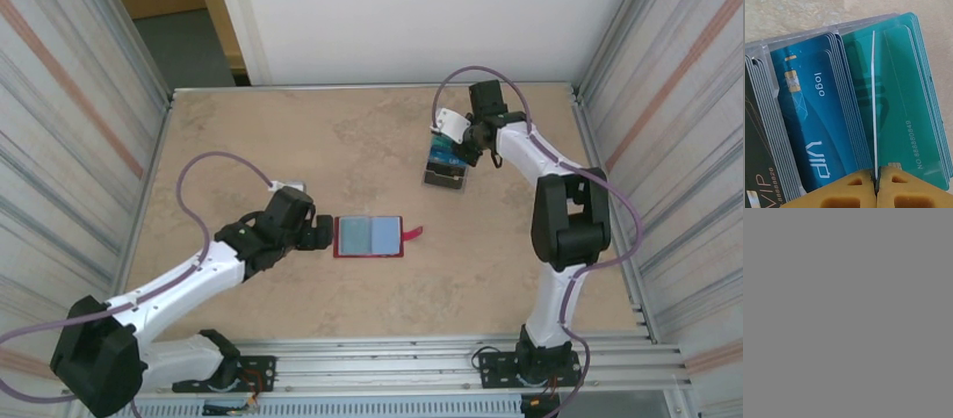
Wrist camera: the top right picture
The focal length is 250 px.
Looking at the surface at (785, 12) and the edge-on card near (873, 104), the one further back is the surface at (785, 12).
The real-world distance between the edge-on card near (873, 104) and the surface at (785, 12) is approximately 9.6 centimeters.
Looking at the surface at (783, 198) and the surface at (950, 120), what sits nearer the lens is the surface at (783, 198).
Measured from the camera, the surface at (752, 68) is 11.8 centimeters away.
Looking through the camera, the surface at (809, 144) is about 13.3 centimeters away.
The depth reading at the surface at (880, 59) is 12.0 centimeters.
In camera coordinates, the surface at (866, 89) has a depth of 12.2 centimeters.
